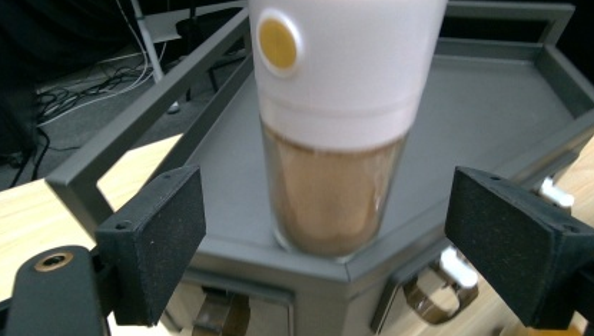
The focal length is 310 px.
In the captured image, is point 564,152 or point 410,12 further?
point 564,152

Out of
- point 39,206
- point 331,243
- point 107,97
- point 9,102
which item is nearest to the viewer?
point 331,243

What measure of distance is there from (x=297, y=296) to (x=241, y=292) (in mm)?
29

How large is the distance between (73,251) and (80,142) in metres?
2.069

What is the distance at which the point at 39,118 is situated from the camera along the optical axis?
194.9cm

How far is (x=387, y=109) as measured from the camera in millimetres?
101

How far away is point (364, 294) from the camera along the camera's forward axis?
15.3 cm

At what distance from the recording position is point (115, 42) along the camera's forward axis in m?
2.305

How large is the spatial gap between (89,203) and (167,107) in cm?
7.5

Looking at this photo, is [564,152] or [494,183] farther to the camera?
[564,152]

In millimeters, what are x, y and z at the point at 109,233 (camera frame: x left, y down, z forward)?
(39, 14, 65)

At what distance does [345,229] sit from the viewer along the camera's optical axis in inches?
5.33

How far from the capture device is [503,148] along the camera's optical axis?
0.801 ft

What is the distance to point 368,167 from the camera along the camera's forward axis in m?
0.115

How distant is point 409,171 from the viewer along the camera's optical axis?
23.4 centimetres

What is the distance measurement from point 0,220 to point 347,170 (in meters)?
0.399

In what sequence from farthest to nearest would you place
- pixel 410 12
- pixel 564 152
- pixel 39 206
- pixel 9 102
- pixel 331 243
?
pixel 9 102
pixel 39 206
pixel 564 152
pixel 331 243
pixel 410 12

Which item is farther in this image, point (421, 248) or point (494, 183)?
point (421, 248)

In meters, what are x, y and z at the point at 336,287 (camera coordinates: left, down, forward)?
(-0.018, 0.053, 0.138)

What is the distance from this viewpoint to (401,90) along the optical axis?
99mm

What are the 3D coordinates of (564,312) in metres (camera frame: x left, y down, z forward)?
(-0.059, 0.032, 0.068)

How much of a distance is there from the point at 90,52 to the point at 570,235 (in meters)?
2.802

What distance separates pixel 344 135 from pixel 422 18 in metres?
0.041
